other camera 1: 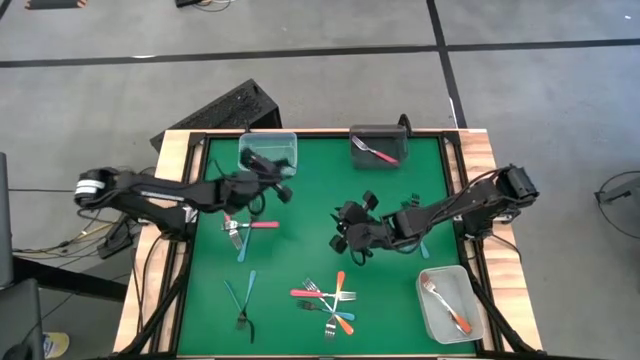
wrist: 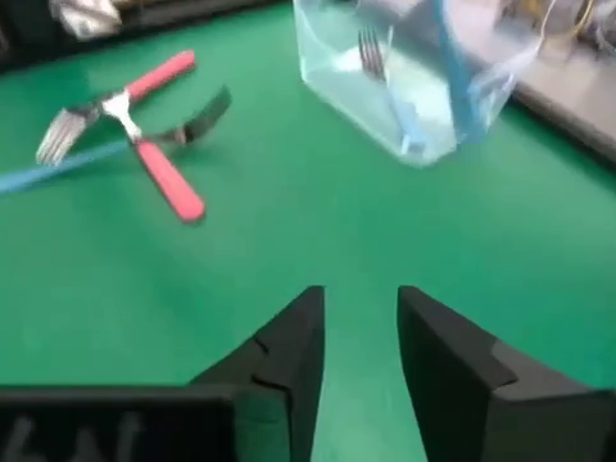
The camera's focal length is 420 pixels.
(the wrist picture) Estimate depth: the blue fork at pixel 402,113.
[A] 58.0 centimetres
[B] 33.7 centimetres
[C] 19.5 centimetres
B
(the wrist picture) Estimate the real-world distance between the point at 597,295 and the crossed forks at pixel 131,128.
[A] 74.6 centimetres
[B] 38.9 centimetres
B
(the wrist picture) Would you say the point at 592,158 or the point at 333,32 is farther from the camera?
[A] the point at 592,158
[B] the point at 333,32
B
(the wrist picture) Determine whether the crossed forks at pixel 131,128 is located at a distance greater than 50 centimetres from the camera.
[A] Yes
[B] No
B
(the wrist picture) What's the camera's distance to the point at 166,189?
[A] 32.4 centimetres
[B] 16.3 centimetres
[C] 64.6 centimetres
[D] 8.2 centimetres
A
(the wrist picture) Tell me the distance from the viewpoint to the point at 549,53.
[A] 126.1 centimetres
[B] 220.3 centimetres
B
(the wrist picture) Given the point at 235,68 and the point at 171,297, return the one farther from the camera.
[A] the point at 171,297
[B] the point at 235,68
B
